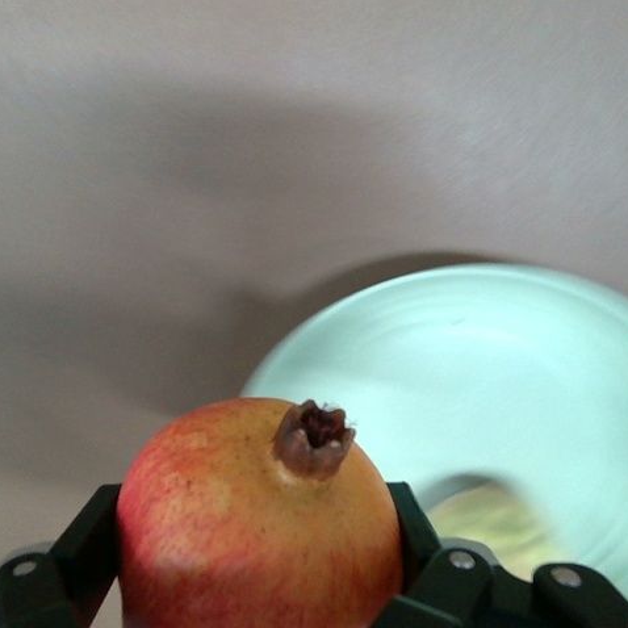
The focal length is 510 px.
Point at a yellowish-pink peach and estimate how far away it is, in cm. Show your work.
Pixel: (505, 520)
Edges: (445, 498), (561, 554)
Size in the image = sqrt((561 - 445)**2 + (554 - 498)**2) = 129 px
Actual size ~ 6.9 cm
Depth = focal length * actual size / size in the image = 510 * 6.9 / 129 = 27.3 cm
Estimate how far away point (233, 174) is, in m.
0.24
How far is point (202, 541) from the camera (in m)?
0.10
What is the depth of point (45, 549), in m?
0.12
